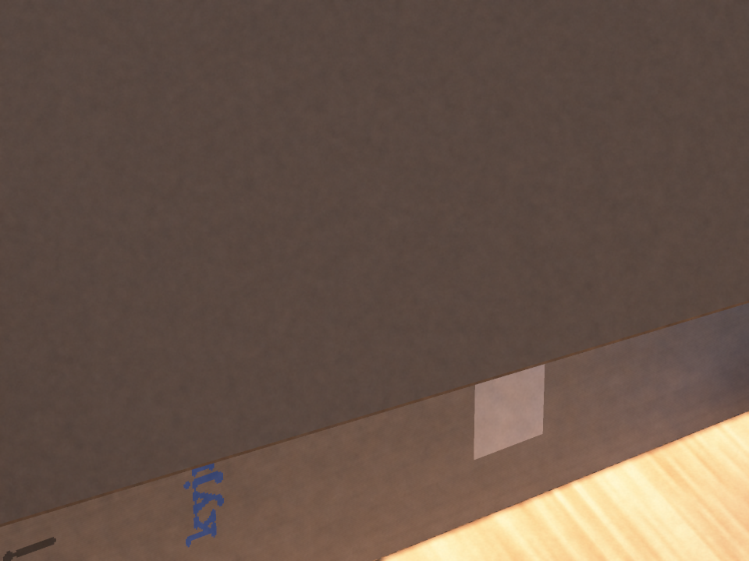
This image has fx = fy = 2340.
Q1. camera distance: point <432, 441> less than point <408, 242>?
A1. no

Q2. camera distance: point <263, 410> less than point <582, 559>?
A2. yes

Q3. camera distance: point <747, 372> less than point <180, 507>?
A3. no

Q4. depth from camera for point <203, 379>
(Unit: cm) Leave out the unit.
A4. 27.5

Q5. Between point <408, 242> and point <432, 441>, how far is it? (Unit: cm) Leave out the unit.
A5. 16.6

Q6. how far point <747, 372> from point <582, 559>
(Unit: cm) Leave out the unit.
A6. 7.4

